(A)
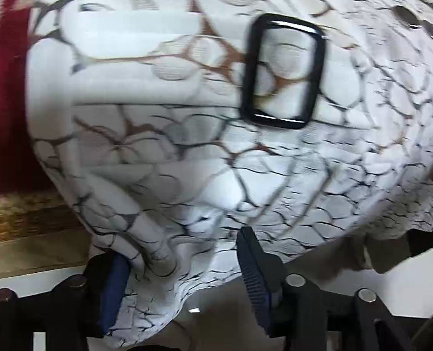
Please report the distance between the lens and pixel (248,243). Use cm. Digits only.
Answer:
10.4
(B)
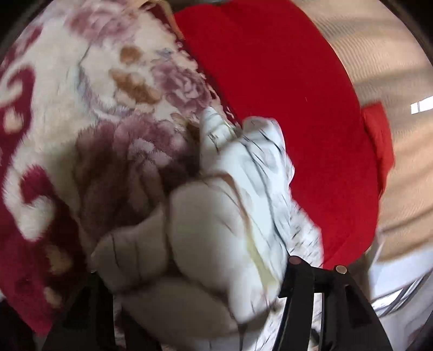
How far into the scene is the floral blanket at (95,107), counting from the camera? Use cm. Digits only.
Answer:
8.8
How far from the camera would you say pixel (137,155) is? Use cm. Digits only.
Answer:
11.3
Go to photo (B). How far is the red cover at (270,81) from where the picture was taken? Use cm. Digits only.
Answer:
33.3
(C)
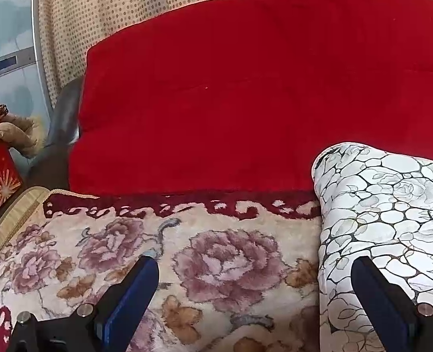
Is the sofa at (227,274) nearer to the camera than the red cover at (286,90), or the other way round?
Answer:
sofa
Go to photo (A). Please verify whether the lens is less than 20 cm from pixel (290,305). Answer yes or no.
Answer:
Yes.
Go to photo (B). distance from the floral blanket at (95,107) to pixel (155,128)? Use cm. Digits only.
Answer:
5.8
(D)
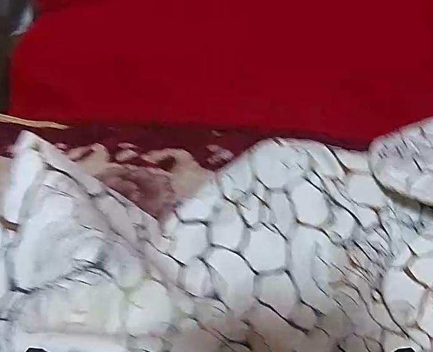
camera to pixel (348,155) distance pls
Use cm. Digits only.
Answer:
22.1
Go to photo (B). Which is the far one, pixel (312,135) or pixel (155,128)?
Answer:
pixel (312,135)
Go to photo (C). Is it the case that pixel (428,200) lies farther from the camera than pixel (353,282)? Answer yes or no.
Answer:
Yes.
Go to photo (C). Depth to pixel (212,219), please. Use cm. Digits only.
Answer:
36.4
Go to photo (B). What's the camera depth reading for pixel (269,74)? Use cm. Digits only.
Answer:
32.9
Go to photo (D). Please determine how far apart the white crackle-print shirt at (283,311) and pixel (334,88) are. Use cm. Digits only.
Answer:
24.4
